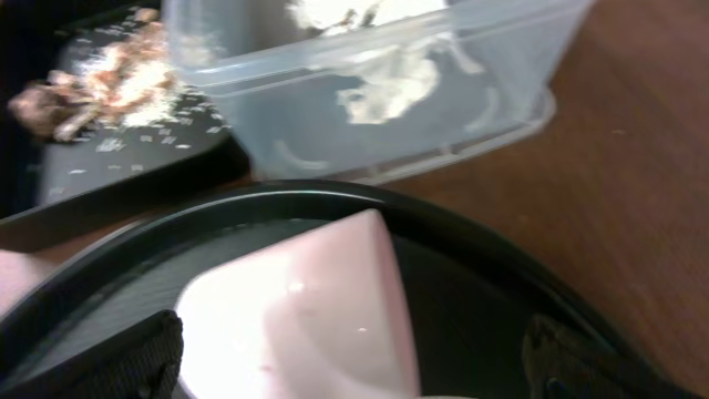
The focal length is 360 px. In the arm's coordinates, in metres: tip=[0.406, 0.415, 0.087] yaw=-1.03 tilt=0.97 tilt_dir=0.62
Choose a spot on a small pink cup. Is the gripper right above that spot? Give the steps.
Small pink cup: at (298, 321)
Spot straight below the gripper: (363, 350)
Error right in the image: about -0.023 m
Error up in the image: about 0.009 m
Image right, in the arm's axes = (cos(yaw), sin(yaw)) = (cos(-1.03), sin(-1.03)) = (0.515, -0.857)
Image up, in the arm's axes = (-sin(yaw), cos(yaw)) = (0.857, 0.515)
Move = error right * image right + error up * image up = -0.023 * (0.515, -0.857) + 0.009 * (0.857, 0.515) = (-0.004, 0.024) m
Goal = tip + move = (0.406, 0.415) + (-0.004, 0.024) = (0.402, 0.439) m
Distance to move = sqrt((-0.004)^2 + 0.024^2) = 0.024 m
Lined up (within 0.02 m)? 0.024 >= 0.02, so no
